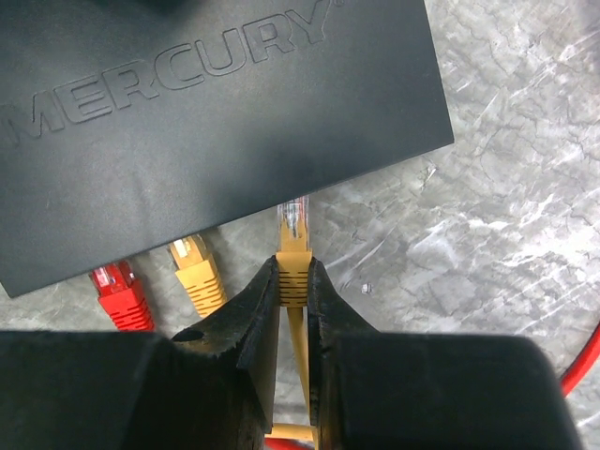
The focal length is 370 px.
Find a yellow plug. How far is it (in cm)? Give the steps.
Pixel: (197, 274)
Edge pixels: (181, 283), (215, 266)
Span in pixels = √((215 - 181)² + (283 - 266)²) = 38 px
True span ≈ 1.4 cm
Distance = focal length · true span / span in pixels = 370 · 1.4 / 38 = 13.6 cm
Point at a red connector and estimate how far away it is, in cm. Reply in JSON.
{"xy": [122, 299], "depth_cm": 13.7}
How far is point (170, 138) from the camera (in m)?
0.115
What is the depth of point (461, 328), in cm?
17.5
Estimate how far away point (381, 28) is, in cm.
11.4
